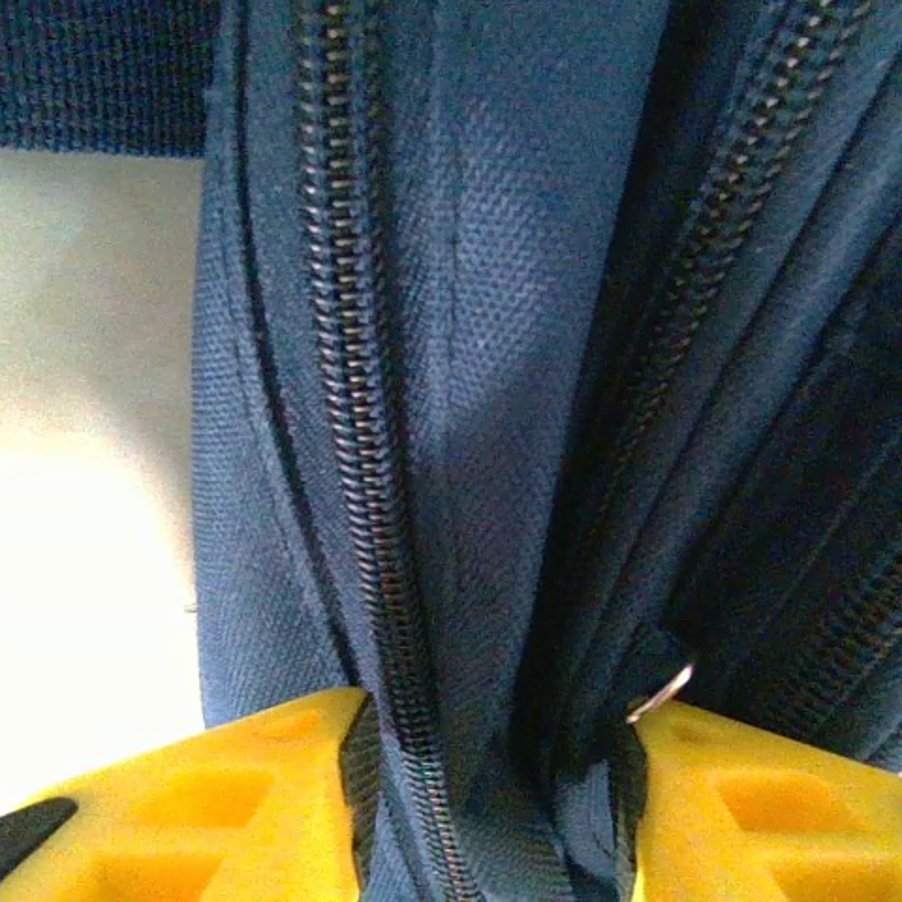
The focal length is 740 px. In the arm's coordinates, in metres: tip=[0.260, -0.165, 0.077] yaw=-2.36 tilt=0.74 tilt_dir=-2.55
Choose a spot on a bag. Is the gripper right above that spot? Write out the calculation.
Bag: pixel (647, 337)
Where the gripper would land: (493, 727)
Gap right in the image ≈ 0.015 m
Gap up in the image ≈ 0.052 m
Image right, in the arm's axes = (cos(yaw), sin(yaw)) = (cos(-2.36), sin(-2.36)) = (-0.710, -0.704)
Image up, in the arm's axes = (-sin(yaw), cos(yaw)) = (0.704, -0.710)
Move = gap right × image right + gap up × image up = 0.015 × (-0.710, -0.704) + 0.052 × (0.704, -0.710) = (0.026, -0.047) m
New position = tip + move = (0.260, -0.165) + (0.026, -0.047) = (0.286, -0.212) m
Length of the move = √(0.026² + (-0.047)²) = 0.054 m
Lined up (within 0.02 m)? 0.054 ≥ 0.02, so no
